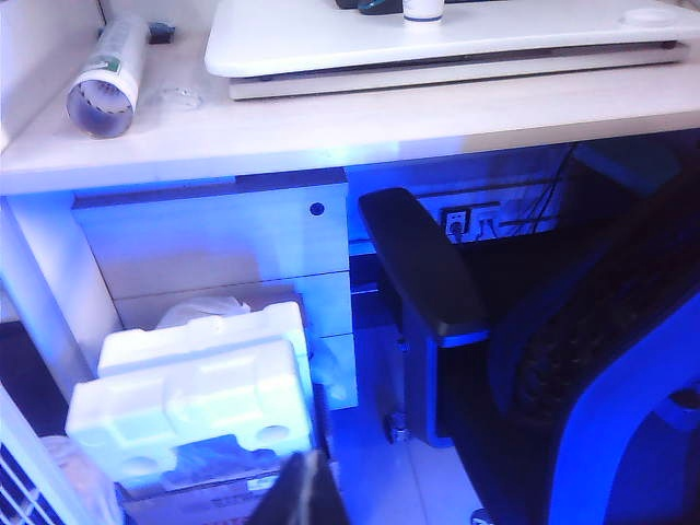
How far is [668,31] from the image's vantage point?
70.6 centimetres

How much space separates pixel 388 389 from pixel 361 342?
6.82 inches

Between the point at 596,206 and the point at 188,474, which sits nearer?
the point at 188,474

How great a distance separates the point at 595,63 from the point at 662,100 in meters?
0.133

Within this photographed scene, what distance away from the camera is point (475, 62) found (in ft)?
2.342

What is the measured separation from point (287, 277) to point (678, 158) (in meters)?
0.883

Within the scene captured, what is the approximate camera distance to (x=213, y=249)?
82.3 cm

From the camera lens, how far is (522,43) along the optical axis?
2.300ft

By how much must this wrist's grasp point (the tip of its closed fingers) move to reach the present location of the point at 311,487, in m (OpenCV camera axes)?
(0.001, 0.000, -0.010)

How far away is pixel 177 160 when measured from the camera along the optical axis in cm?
55.3

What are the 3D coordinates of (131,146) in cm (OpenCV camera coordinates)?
(-26.4, -13.7, 57.9)

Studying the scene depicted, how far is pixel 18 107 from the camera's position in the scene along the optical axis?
0.600 metres

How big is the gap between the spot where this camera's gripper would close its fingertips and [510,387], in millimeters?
470

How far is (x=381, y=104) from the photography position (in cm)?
66.5

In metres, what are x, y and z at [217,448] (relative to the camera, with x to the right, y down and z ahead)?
(-0.191, 0.248, 0.669)

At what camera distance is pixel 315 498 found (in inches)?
3.22

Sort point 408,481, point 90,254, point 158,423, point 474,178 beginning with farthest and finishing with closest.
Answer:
point 474,178
point 408,481
point 90,254
point 158,423

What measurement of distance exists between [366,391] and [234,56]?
0.849 m

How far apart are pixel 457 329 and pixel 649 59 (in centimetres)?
56.6

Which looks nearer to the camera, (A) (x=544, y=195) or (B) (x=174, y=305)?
(B) (x=174, y=305)

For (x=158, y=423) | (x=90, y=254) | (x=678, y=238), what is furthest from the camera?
(x=90, y=254)

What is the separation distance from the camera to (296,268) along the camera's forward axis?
0.880 metres

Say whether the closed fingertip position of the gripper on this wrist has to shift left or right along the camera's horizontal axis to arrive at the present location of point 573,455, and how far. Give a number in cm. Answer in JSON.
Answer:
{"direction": "right", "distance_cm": 18.5}

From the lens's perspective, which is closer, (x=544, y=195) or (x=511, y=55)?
(x=511, y=55)

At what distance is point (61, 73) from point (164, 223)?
262 millimetres

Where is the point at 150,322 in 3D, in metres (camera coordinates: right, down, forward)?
(-0.371, 0.103, 0.885)

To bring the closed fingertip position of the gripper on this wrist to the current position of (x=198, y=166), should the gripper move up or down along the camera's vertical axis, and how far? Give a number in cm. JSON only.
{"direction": "up", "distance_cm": 14.8}
